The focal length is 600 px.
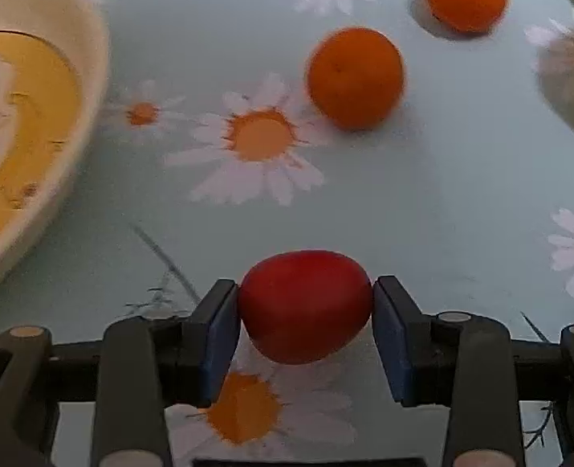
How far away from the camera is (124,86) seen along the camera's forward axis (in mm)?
250

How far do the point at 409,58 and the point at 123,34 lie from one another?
0.14m

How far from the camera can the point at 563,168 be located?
0.680 ft

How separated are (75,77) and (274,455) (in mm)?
174

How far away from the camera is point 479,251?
19.3 centimetres

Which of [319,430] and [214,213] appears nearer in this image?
[319,430]

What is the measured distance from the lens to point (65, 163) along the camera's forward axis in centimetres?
18.3

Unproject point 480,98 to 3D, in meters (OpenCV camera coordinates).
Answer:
(0.078, -0.053, 0.228)

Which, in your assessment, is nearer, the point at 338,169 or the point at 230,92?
the point at 338,169

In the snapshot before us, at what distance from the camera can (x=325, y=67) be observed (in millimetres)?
208

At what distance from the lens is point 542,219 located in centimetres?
19.7

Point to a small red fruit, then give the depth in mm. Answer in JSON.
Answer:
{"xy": [307, 330], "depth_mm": 143}

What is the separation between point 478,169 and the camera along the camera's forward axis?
0.692ft

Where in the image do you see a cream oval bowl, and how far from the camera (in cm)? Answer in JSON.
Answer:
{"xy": [78, 29], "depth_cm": 23.3}

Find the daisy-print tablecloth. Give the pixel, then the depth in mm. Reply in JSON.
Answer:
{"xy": [435, 165], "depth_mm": 213}

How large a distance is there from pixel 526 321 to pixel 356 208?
0.229 feet

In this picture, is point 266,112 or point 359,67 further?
point 266,112

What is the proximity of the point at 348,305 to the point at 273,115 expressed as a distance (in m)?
0.11

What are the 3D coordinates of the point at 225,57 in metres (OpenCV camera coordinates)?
(-0.027, -0.076, 0.253)

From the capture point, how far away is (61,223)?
8.45 inches
